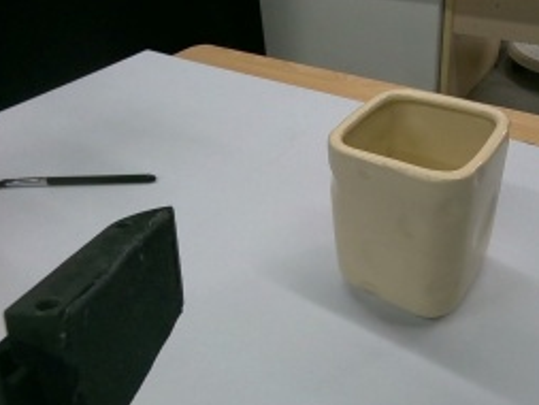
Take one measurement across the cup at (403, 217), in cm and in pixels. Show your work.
Actual span ≈ 12.3 cm
Opposite edges: (387, 298), (428, 95)
Span in the image = sqrt((428 - 387)^2 + (298 - 95)^2) = 207 px
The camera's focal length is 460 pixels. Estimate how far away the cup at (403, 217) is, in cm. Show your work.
Depth = focal length * actual span / span in the image = 460 * 12.3 / 207 = 27.3 cm
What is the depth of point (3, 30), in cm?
104.2
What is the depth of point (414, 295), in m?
0.260
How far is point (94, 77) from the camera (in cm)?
61.6
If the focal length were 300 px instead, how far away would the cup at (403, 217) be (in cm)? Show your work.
Depth = focal length * actual span / span in the image = 300 * 12.3 / 207 = 17.8 cm
